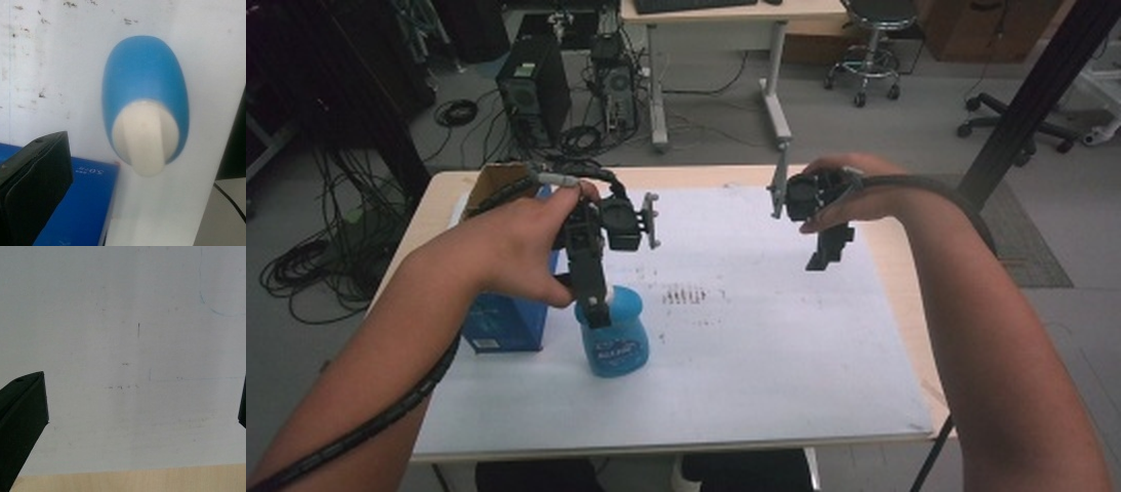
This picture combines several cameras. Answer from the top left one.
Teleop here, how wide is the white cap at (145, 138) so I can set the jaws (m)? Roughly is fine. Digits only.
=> 0.03
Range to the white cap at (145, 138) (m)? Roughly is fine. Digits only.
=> 0.10
